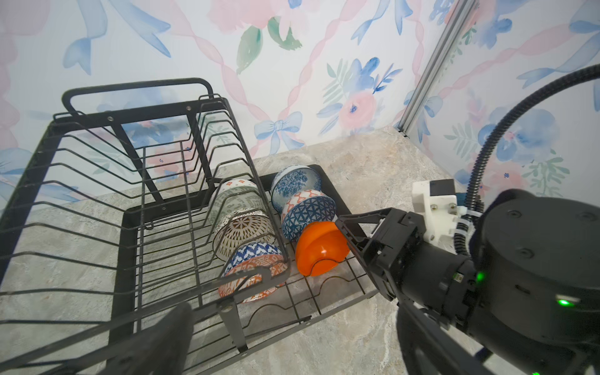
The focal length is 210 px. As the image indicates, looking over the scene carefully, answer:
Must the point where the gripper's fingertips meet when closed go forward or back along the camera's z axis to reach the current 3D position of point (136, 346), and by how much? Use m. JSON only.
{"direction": "back", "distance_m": 0.027}

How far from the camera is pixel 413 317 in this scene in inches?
3.19

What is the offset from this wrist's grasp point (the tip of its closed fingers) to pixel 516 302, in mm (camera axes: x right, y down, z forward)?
(127, 7, 25)

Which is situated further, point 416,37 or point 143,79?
point 416,37

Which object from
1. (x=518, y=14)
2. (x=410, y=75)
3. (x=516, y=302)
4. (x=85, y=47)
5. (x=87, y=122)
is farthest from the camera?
(x=410, y=75)

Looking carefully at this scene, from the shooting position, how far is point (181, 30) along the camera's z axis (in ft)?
1.211

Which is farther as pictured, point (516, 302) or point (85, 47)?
point (85, 47)

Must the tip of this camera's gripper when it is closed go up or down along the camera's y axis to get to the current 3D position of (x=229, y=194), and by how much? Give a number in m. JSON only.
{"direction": "up", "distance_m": 0.048}

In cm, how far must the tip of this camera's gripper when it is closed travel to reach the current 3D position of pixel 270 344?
30.5

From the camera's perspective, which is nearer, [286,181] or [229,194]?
[229,194]

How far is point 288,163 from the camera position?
605mm

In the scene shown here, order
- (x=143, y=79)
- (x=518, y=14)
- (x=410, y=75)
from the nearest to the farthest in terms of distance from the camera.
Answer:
(x=143, y=79)
(x=518, y=14)
(x=410, y=75)

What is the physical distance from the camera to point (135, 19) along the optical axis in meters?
0.337

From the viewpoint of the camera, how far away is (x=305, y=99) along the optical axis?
56.8cm

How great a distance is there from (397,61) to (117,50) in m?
0.666

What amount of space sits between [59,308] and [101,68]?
0.380 meters

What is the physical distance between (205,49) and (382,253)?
1.479 feet

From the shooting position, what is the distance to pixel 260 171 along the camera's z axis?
0.574 m

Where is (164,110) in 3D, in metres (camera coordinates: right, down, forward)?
(-0.185, -0.110, 0.298)

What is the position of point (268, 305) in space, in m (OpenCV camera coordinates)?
(-0.046, 0.182, 0.363)

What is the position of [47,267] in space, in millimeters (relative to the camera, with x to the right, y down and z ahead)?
(-449, 125, 379)

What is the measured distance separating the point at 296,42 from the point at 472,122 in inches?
21.84

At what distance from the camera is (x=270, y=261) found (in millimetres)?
316

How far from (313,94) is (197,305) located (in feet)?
1.757

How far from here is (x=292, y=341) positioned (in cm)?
34.5

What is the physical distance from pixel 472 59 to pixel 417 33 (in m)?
0.170

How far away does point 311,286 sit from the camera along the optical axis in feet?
1.313
